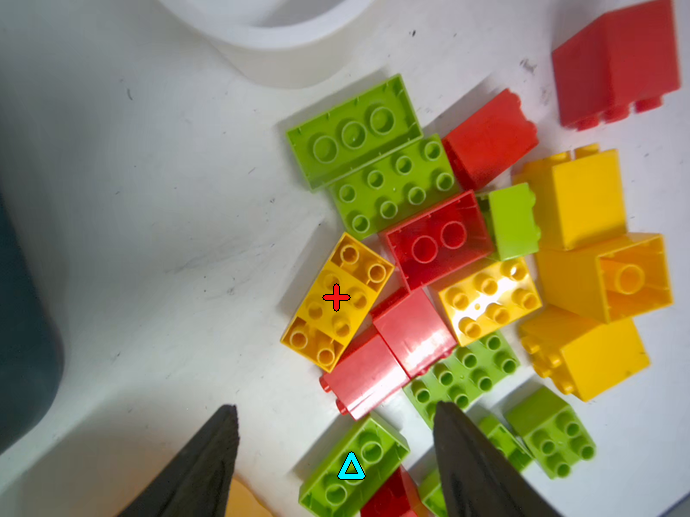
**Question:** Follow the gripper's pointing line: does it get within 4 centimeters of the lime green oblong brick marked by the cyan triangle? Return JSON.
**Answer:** {"answer": false}

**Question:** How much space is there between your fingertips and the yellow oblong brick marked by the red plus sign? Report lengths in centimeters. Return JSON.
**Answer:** {"answer_cm": 6.4}

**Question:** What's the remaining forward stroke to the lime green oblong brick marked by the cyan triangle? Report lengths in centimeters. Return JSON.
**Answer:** {"answer_cm": 4.1}

